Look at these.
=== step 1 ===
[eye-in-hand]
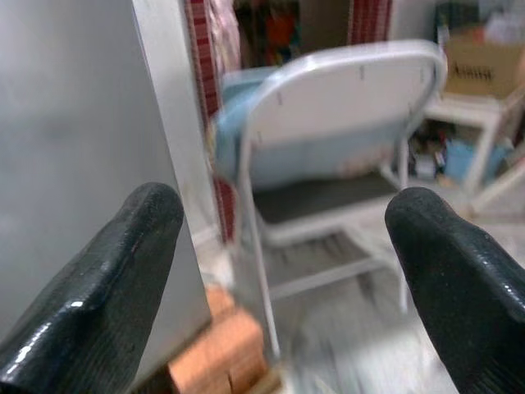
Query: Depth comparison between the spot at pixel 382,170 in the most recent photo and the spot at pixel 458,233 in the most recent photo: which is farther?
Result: the spot at pixel 382,170 in the most recent photo
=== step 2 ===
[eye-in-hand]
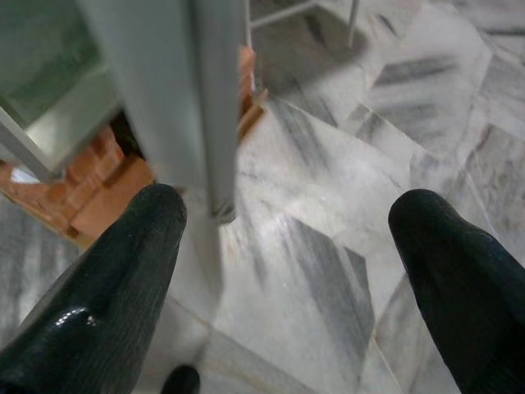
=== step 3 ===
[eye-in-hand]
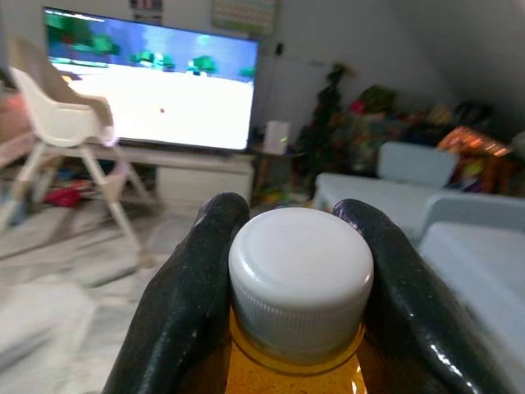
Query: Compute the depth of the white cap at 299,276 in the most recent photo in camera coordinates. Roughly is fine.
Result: approximately 2 inches
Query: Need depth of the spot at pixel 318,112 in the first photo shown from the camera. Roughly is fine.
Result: approximately 24 inches
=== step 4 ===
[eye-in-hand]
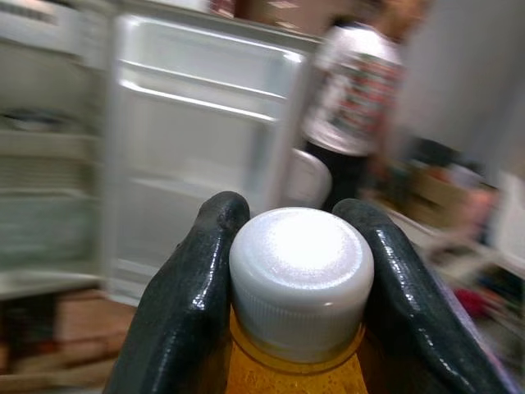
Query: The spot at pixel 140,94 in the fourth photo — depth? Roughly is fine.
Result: approximately 27 inches
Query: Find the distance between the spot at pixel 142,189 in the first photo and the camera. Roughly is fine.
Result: approximately 4 inches
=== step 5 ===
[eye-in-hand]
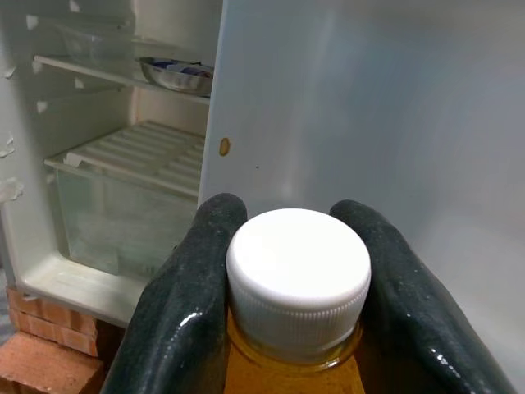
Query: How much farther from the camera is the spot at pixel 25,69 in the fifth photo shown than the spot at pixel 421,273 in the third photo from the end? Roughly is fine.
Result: 18 inches
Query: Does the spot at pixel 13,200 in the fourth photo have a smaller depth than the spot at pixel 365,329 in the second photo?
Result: no
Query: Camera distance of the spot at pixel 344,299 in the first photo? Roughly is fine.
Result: approximately 40 inches
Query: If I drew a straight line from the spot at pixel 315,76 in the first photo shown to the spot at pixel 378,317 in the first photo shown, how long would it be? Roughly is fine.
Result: approximately 29 inches
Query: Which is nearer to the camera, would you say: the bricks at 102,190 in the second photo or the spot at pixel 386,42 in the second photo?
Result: the bricks at 102,190 in the second photo
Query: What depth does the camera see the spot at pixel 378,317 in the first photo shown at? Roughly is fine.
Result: approximately 37 inches
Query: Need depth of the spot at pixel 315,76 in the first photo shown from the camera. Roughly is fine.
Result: approximately 21 inches
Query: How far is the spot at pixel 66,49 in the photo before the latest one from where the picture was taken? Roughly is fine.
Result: approximately 32 inches
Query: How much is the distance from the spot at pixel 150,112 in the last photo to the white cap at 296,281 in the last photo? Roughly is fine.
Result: approximately 32 inches
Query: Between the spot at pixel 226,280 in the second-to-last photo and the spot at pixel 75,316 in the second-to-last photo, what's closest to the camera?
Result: the spot at pixel 226,280 in the second-to-last photo
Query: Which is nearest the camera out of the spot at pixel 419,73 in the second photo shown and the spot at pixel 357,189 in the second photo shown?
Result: the spot at pixel 357,189 in the second photo shown
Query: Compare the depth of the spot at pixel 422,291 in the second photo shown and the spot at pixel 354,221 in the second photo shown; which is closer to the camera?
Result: the spot at pixel 422,291 in the second photo shown
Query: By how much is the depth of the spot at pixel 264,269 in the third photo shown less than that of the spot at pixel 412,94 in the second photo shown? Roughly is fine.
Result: 39 inches
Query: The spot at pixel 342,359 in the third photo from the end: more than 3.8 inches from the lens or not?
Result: no
